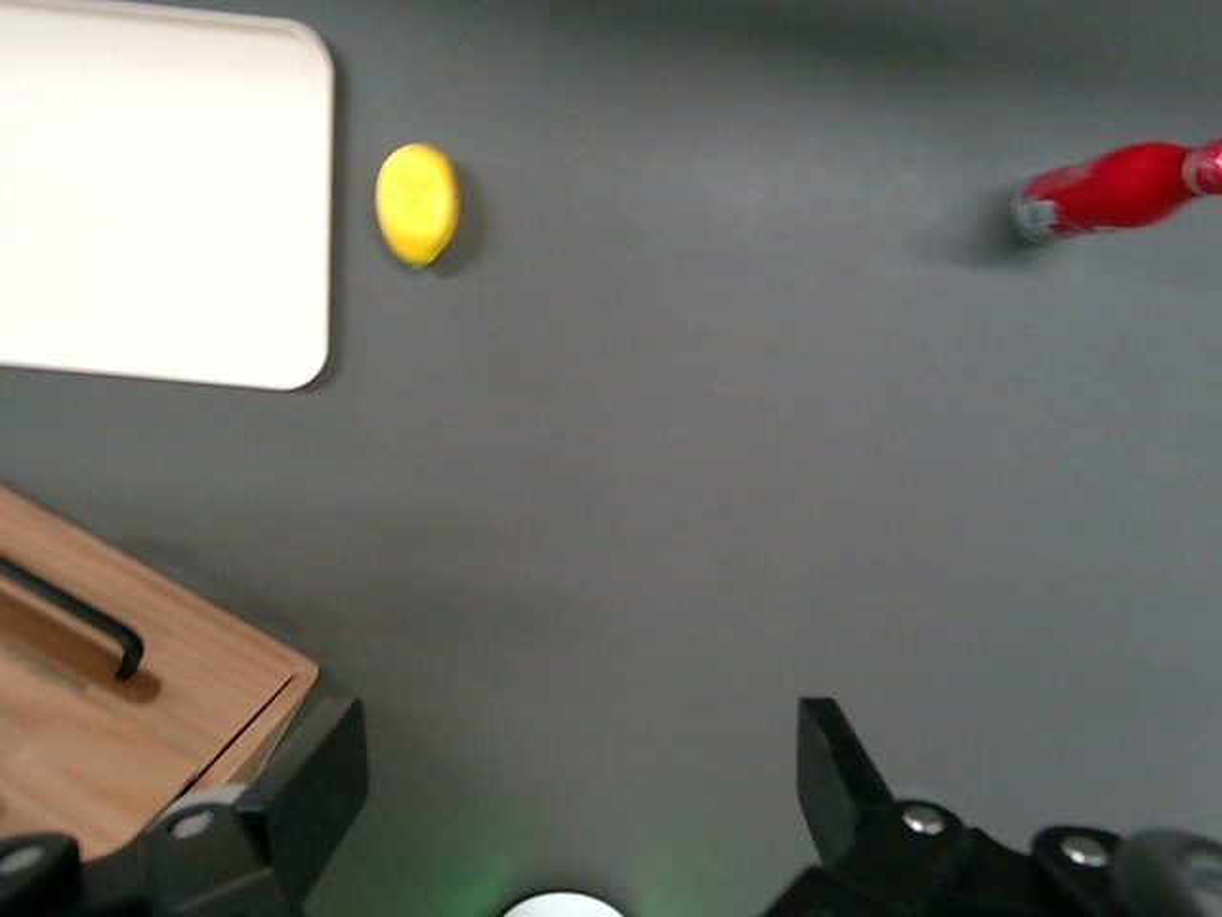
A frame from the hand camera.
How far is the black handle at (128, 640) located from the bottle at (1135, 186)? -> The distance is about 715 millimetres.
Can you estimate how wide the lemon at (417, 186) actually is? -> Something like 60 millimetres.
Which is the far one, the lemon at (417, 186) or the bottle at (1135, 186)? -> The lemon sits farther back.
how long is the lemon at (417, 186) -> Approximately 86 millimetres.
How far away does the black handle at (128, 640) sit from the point where this was shot? -> Estimated at 500 millimetres.
